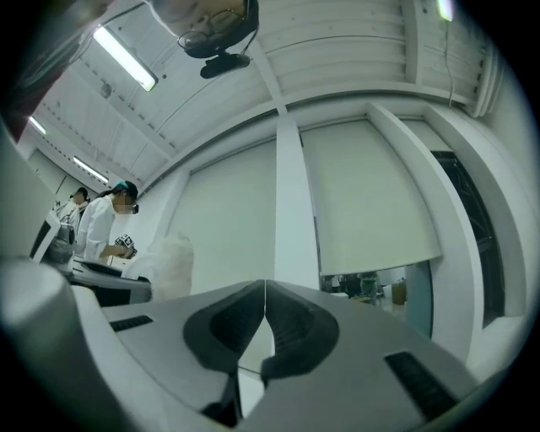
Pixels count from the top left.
From the camera's point of view, which is nearer: the spot at pixel (x=253, y=112) or the spot at pixel (x=278, y=163)? Answer: the spot at pixel (x=278, y=163)
the camera and the spot at pixel (x=235, y=226) more than 80 cm apart? Reply YES or NO. Answer: YES.
how far away is the spot at pixel (x=295, y=256) from the camera in this shot Answer: Its depth is about 60.9 cm.
Find the distance between the spot at pixel (x=358, y=208) and the camera. Answer: 71.0 cm or so.
For the spot at pixel (x=216, y=108) and the spot at pixel (x=204, y=254), which is farther from the camera? Answer: The spot at pixel (x=216, y=108), it's more distant.
Distance, the spot at pixel (x=216, y=108) to the spot at pixel (x=204, y=254)? Answer: They're about 174.4 cm apart.
